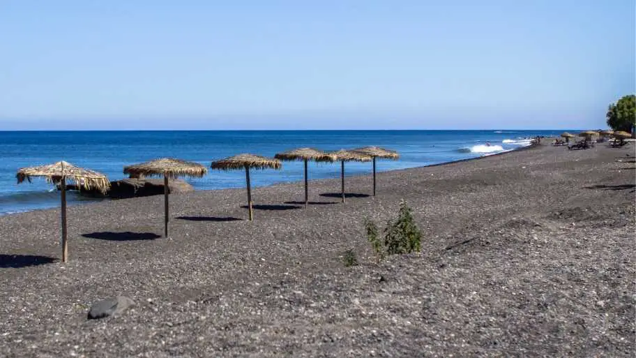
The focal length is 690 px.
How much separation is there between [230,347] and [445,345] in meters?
2.33

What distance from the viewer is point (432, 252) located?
41.6ft

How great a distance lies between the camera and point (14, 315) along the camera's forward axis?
9.55 meters

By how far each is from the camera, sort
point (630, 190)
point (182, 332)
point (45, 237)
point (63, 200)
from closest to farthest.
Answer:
point (182, 332), point (63, 200), point (45, 237), point (630, 190)

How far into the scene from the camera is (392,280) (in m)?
9.88

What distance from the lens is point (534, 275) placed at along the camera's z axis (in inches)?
405

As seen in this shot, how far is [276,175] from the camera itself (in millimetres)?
44844

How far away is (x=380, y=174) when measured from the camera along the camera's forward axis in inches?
1474

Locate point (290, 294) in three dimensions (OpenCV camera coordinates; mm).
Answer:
(-372, 1563, 9266)

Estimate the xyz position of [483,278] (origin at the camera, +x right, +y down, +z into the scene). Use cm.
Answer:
(244, 147, 1009)

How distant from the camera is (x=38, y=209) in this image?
82.1ft

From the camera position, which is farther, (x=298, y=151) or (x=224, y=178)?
(x=224, y=178)

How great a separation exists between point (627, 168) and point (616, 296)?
78.0 feet

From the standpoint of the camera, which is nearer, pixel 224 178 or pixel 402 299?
pixel 402 299

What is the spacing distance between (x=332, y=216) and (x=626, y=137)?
43323 millimetres

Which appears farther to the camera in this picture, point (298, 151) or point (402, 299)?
point (298, 151)

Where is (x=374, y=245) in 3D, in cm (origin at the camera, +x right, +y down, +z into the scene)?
(99, 115, 1191)

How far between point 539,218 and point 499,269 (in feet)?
18.2

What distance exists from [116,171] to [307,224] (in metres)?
37.4

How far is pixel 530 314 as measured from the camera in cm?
856

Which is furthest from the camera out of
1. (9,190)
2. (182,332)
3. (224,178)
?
(224,178)

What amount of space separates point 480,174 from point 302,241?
1628cm

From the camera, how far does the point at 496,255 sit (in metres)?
11.7
